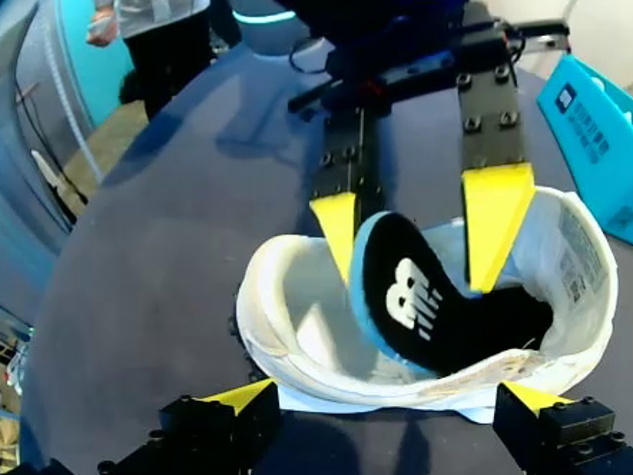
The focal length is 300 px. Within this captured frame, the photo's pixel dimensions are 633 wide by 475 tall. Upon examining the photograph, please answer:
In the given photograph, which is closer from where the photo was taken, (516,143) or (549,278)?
(516,143)

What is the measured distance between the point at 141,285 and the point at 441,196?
12.07 inches

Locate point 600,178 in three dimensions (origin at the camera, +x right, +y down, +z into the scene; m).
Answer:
(0.373, -0.100, 0.269)

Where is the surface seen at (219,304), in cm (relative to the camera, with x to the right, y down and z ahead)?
(-7.9, 5.0, 23.0)

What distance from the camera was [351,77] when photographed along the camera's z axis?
0.415 feet

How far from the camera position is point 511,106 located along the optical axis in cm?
8.7

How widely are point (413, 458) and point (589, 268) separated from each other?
0.172 m

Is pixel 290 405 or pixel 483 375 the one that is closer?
pixel 483 375

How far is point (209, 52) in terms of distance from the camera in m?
1.056

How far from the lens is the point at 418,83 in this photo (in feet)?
0.388

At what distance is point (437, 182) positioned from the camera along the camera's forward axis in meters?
0.305

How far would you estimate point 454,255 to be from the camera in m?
0.145

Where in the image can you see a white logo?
(410, 302)

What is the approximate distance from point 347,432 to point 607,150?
1.514 ft

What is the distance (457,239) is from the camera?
14.1 cm

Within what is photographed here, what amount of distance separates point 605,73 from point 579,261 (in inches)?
96.73

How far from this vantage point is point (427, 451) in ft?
0.531
